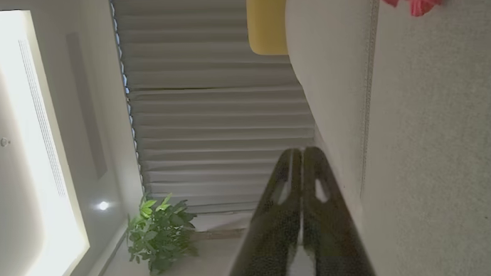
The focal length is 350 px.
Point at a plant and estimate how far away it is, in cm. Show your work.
Position in the image: (160, 227)
Edge pixels: (130, 259), (187, 212)
Apparent size = sqrt((187 - 130)**2 + (259 - 212)**2) = 74 px
Actual size ~ 69.8 cm
Distance = focal length * actual size / apparent size = 350 * 69.8 / 74 = 330.1 cm
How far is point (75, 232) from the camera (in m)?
3.008
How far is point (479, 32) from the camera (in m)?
0.184
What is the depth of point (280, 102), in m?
3.887
